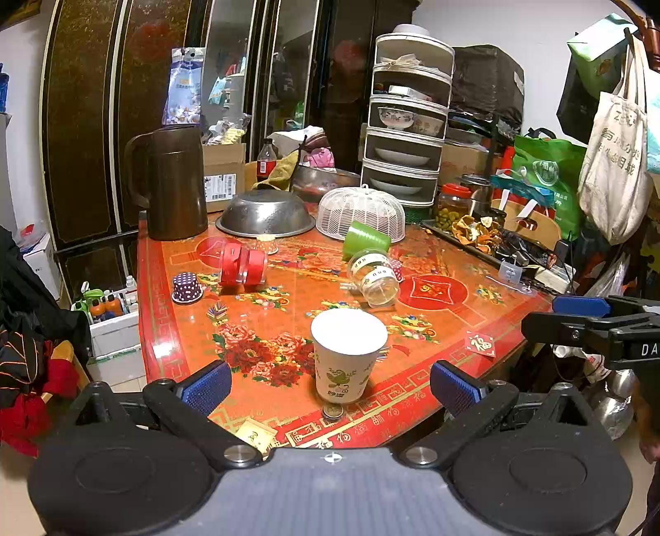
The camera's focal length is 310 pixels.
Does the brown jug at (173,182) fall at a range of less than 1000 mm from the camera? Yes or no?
Yes.
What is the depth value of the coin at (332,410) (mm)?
291 mm.
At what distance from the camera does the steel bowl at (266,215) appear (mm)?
679 mm.
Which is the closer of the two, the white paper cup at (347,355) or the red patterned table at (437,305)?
The white paper cup.
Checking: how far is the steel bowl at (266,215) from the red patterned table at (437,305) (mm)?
424 mm.
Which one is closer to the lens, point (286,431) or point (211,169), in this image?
Point (286,431).
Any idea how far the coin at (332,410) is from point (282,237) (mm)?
469 mm.
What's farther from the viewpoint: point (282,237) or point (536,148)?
Point (536,148).
